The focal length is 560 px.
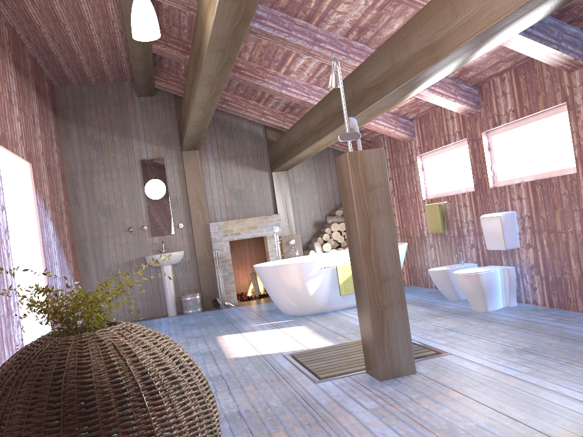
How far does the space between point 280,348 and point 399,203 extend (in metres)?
3.66

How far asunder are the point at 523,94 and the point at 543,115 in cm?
29

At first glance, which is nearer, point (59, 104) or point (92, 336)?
point (92, 336)

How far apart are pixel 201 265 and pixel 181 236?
1.79 feet

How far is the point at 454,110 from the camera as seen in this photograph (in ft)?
19.1

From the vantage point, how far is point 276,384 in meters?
3.81

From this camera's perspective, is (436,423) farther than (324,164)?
No

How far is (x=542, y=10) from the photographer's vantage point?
2.85m

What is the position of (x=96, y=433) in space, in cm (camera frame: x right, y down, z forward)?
(-64, 70, 183)

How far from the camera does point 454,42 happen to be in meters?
3.37

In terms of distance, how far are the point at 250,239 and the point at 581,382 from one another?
7.47 m

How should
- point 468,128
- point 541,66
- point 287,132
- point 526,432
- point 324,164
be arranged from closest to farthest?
point 526,432
point 541,66
point 468,128
point 287,132
point 324,164

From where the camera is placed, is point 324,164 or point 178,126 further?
point 324,164

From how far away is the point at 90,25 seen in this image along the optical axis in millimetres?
6318

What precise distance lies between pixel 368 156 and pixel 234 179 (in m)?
5.49

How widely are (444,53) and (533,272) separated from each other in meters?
2.63

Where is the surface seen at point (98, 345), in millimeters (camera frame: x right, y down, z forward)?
(-711, 470, 2060)

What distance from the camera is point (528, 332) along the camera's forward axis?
4233mm

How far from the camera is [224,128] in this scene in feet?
29.1

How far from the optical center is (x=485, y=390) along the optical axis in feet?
10.1

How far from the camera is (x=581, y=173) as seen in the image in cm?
441

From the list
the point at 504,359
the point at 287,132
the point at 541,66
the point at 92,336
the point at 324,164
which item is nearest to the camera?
the point at 92,336

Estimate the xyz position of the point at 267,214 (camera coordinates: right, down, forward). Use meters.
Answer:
(-0.38, -0.07, 8.97)
